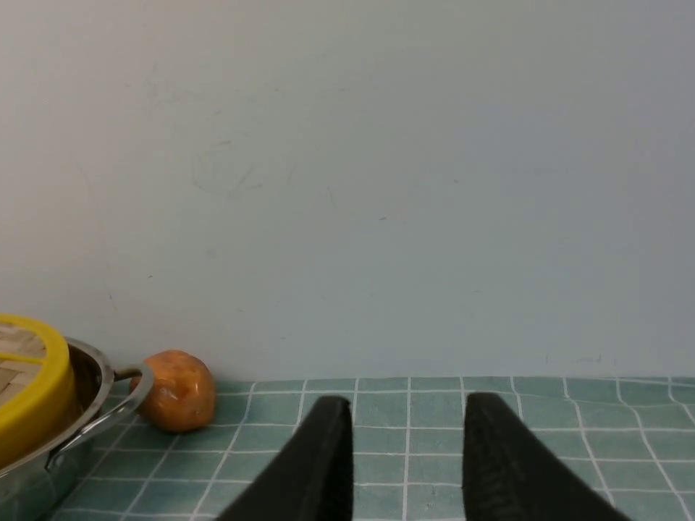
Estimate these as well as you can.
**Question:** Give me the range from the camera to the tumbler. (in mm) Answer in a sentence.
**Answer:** There isn't a tumbler in this view.

